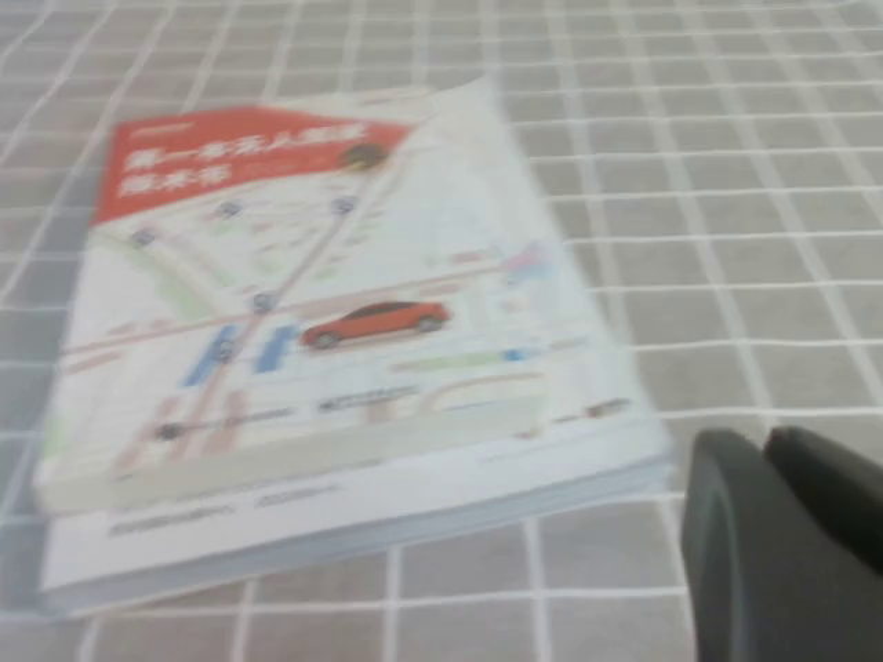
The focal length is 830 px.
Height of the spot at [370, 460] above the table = 2cm
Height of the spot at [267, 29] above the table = 0cm
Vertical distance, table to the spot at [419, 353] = 3cm
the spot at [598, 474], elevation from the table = 2cm
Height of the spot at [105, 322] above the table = 3cm
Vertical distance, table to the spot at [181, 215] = 3cm
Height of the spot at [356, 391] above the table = 4cm
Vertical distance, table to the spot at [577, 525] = 0cm
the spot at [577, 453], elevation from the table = 2cm
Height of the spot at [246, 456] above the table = 3cm
